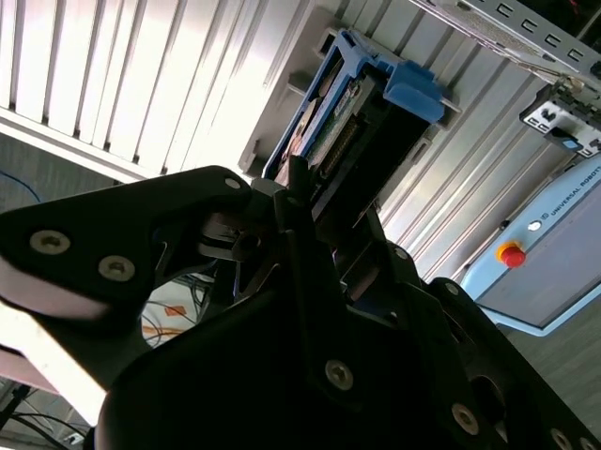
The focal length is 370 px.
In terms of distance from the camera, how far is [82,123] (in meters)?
0.480

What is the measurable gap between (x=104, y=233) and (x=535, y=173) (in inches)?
22.54

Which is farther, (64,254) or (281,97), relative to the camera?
(281,97)

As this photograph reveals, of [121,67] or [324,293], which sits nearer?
[324,293]

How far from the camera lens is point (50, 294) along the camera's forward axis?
0.065 metres

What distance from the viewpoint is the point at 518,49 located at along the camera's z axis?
31.7 cm

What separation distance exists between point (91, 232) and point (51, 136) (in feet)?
1.691

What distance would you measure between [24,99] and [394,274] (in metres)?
0.540

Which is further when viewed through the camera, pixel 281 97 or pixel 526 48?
pixel 281 97

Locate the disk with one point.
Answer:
(343, 116)

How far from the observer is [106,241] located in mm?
75

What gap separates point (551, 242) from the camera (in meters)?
0.523

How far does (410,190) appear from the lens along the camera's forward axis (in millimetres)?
524

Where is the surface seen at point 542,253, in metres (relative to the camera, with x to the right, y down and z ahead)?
(0.353, 0.044, 0.536)

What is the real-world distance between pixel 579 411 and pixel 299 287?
306.9 cm

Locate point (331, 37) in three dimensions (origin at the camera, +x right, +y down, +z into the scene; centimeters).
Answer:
(3.4, -19.3, 38.5)

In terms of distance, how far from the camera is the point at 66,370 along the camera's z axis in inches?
2.65

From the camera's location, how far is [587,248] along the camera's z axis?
53.9cm
